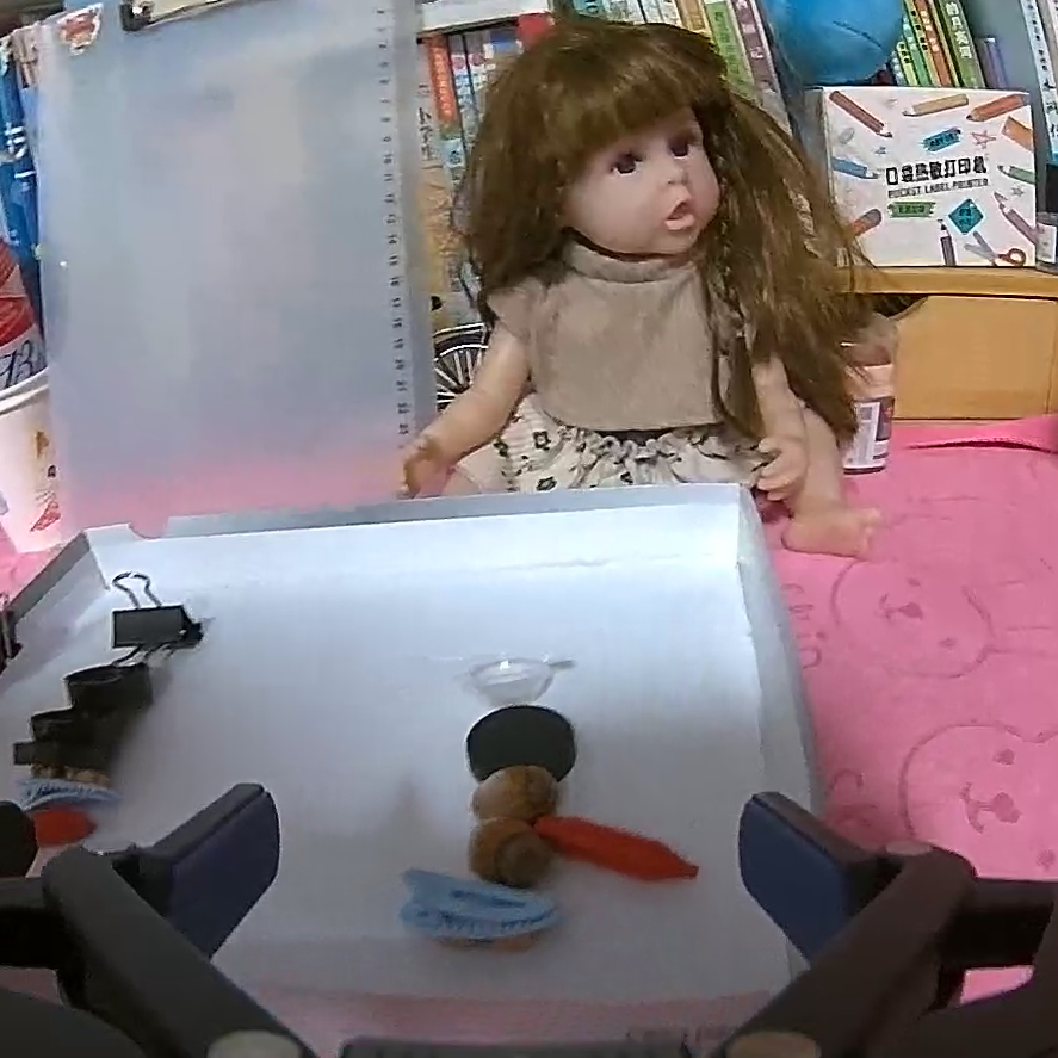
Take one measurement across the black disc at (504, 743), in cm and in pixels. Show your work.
Physical size: about 3.3 cm
Edge pixels: (466, 743), (575, 743)
Apparent size = 575 - 466 = 109 px
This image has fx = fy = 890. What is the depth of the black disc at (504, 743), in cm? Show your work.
Distance from the camera = focal length * physical size / apparent size = 890 * 3.3 / 109 = 26.9 cm
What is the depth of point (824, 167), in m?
0.391
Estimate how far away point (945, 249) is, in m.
0.399
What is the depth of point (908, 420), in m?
0.439
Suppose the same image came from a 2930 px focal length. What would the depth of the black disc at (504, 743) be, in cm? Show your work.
Distance from the camera = focal length * physical size / apparent size = 2930 * 3.3 / 109 = 88.7 cm
